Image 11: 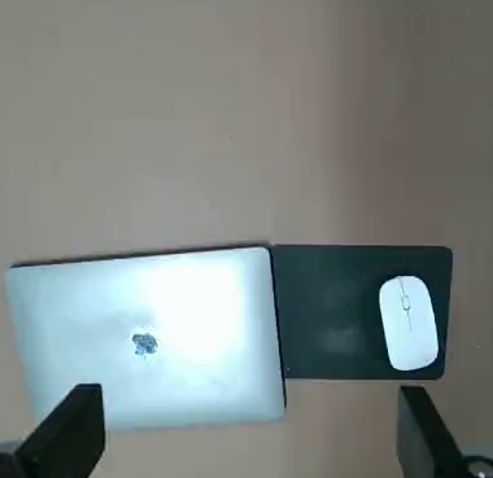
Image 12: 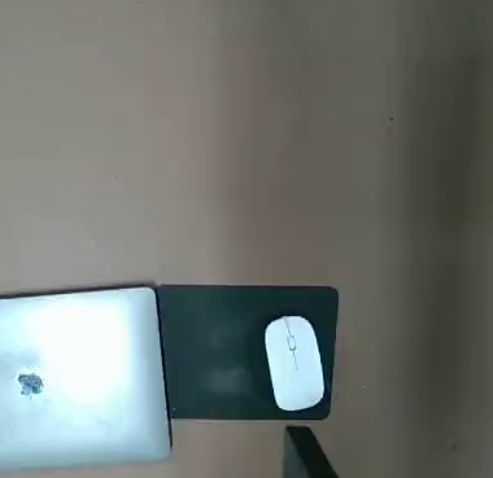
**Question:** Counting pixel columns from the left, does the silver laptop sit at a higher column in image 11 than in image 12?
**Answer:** yes

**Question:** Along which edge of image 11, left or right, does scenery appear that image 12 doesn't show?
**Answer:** left

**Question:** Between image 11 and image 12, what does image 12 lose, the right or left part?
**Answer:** left

